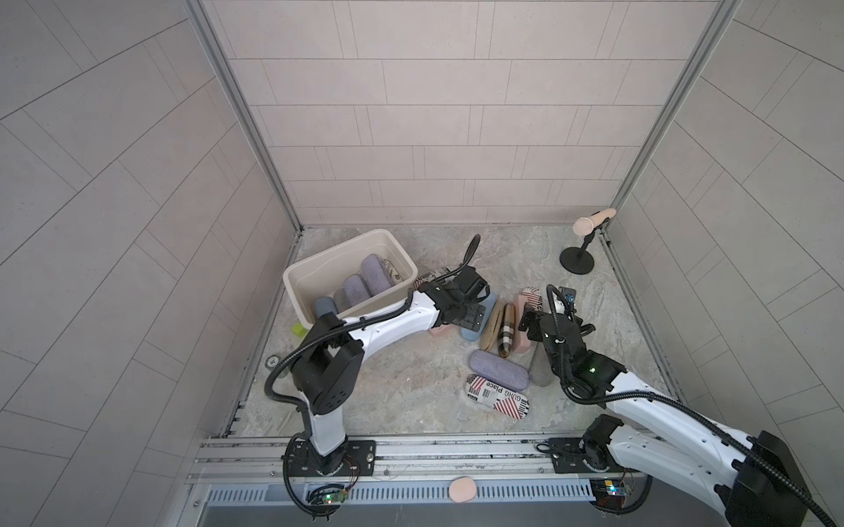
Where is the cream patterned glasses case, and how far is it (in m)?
(393, 276), 0.992 m
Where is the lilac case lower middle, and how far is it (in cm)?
(357, 291), 94.5 cm
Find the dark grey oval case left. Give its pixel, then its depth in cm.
(341, 301), 97.5 cm
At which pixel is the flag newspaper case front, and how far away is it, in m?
(511, 403), 0.792 m
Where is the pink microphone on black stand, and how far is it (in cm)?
(580, 261), 110.2 cm
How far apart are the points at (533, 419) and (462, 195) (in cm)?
73.3
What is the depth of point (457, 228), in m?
1.22
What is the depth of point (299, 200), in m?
1.16
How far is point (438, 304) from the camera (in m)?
0.60
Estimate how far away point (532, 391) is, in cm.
84.2
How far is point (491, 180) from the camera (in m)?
1.12
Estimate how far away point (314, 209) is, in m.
1.20
